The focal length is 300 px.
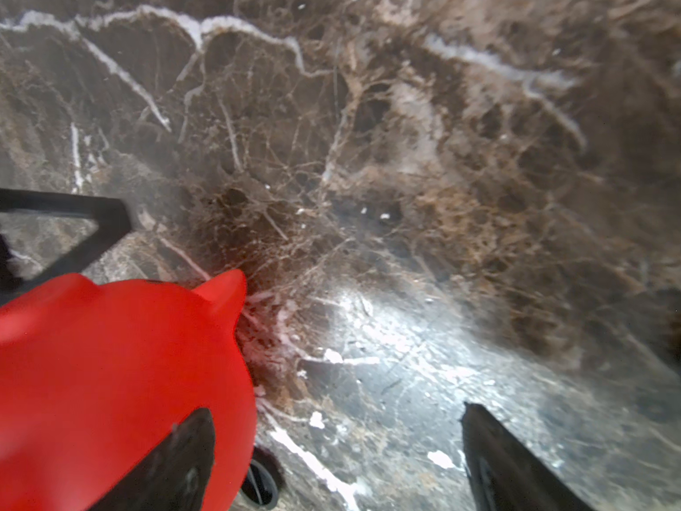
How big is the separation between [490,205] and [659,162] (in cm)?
4.5

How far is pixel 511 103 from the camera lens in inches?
3.83

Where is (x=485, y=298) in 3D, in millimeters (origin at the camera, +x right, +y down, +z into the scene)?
(55, 15, 113)

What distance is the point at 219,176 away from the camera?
152 millimetres

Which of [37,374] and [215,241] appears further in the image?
[215,241]

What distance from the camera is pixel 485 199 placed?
0.348 feet

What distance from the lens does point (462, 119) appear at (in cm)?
10.4

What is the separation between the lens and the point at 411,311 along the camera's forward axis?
126mm

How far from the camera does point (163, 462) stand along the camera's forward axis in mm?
71

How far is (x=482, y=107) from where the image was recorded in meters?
0.100

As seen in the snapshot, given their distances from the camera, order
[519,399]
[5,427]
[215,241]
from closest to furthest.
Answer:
[5,427] < [519,399] < [215,241]

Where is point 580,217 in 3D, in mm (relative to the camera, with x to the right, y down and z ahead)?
(77, -11, 97)

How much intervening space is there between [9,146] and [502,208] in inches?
13.65

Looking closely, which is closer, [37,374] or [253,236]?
[37,374]

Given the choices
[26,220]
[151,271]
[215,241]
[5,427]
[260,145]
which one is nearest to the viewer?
[5,427]

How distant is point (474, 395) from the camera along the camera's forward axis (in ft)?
0.404

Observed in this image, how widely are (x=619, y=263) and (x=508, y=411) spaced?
0.210ft

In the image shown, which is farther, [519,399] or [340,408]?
[340,408]

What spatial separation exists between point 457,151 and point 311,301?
0.088 metres

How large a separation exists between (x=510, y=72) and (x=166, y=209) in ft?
0.582

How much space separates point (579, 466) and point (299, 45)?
187 mm

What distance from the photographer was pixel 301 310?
5.89 inches

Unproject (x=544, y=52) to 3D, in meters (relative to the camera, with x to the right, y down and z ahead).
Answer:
(0.062, -0.058, 0.091)
